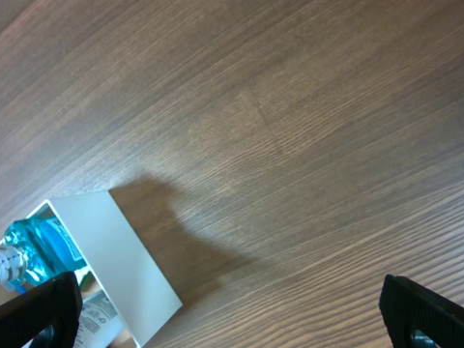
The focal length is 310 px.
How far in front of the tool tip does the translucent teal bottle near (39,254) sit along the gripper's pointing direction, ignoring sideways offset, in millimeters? around 169 millimeters
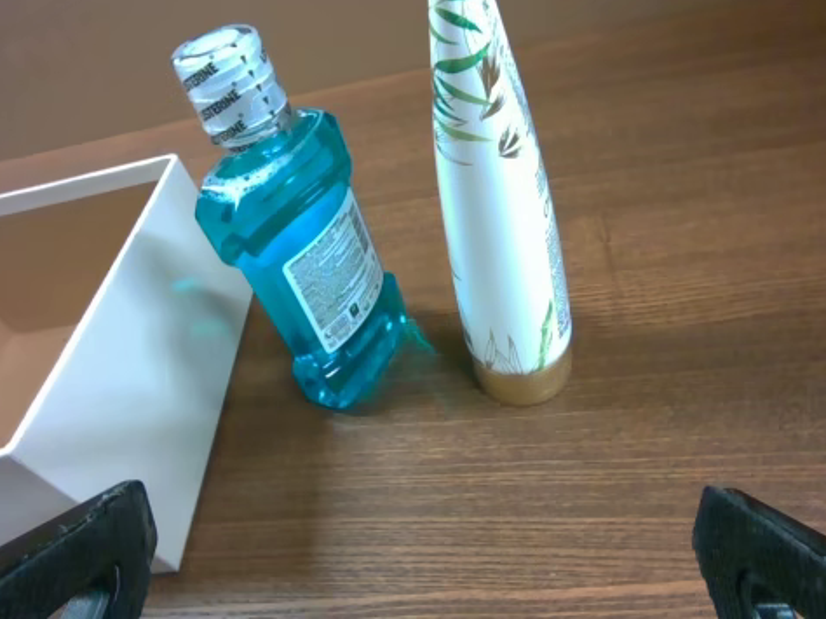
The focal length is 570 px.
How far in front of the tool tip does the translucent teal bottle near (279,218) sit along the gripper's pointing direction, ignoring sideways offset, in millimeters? around 137 millimeters
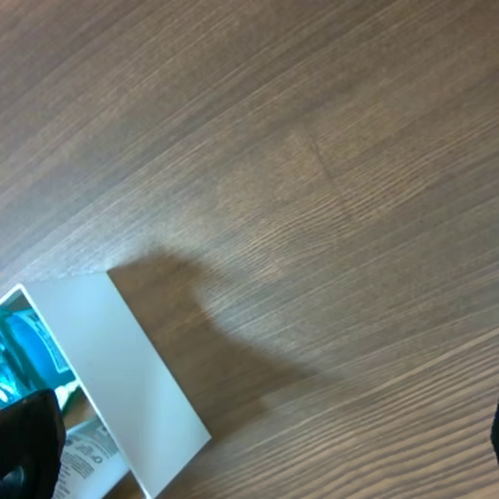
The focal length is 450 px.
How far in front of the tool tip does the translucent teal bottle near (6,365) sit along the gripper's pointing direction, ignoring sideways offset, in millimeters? around 169 millimeters
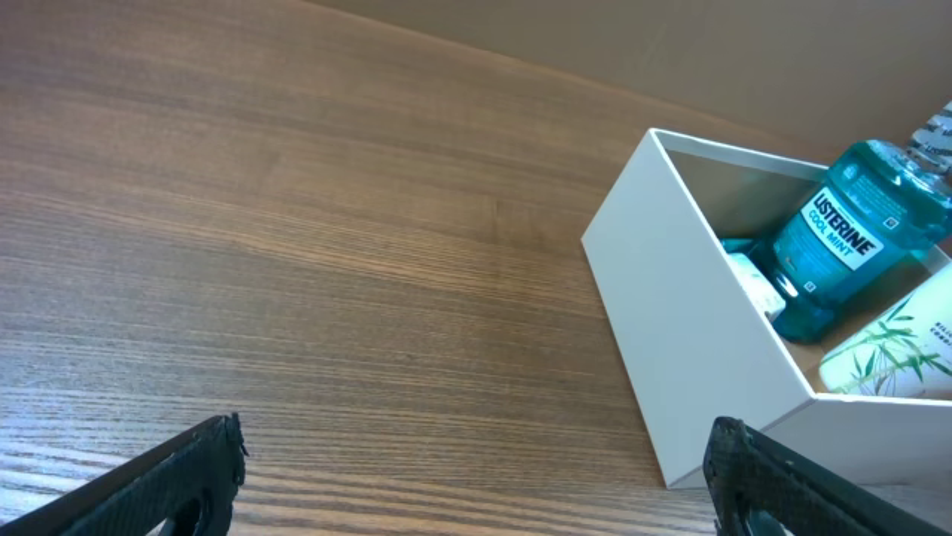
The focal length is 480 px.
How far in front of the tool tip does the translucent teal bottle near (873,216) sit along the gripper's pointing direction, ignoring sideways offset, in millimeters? around 210 millimeters
